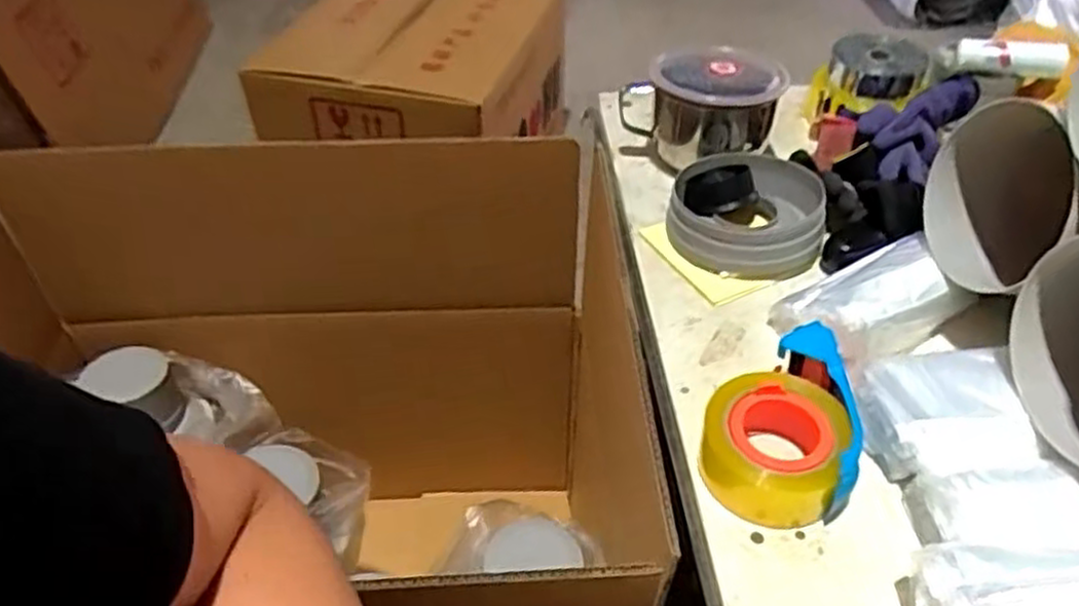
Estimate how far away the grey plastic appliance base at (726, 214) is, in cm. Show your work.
Edges: (665, 216), (825, 216)
Actual size ≈ 16.5 cm
Size in pixels = 825 - 665 = 160 px
Focal length ≈ 770 px
Depth = focal length × actual size / size in pixels = 770 × 16.5 / 160 = 79.4 cm
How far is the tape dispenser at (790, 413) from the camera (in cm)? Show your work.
Edges: (801, 325), (801, 528)
Actual size ≈ 15.8 cm
Size in pixels = 528 - 325 = 203 px
Depth = focal length × actual size / size in pixels = 770 × 15.8 / 203 = 59.9 cm
